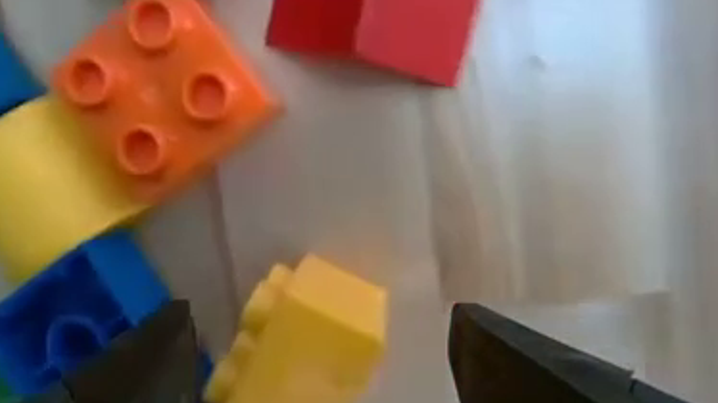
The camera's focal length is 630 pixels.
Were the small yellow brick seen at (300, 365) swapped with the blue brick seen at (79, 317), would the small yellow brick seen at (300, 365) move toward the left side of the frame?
yes
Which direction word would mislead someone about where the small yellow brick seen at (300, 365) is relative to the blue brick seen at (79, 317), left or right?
left
